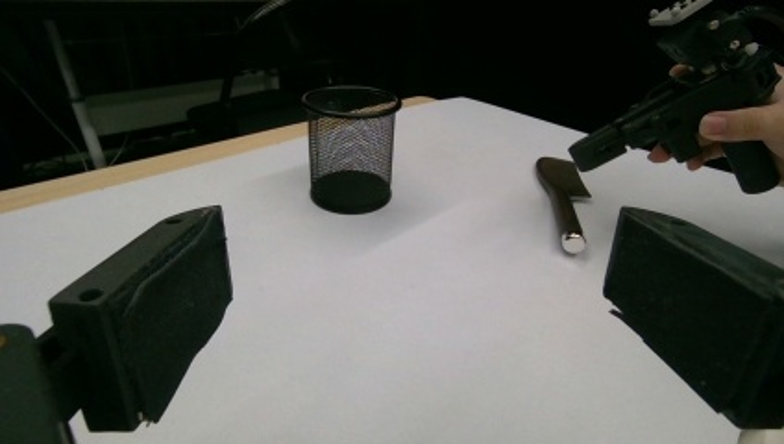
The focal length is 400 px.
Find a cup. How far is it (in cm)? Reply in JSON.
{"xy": [357, 180], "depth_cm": 36.6}
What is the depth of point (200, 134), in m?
1.233
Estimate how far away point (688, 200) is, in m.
0.455
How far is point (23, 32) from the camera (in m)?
1.460
